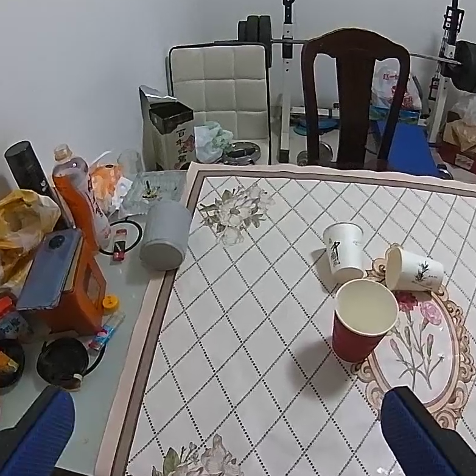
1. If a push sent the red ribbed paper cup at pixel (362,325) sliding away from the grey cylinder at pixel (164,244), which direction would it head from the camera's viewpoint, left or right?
Right
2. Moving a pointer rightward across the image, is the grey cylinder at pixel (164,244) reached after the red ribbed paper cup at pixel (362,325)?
No
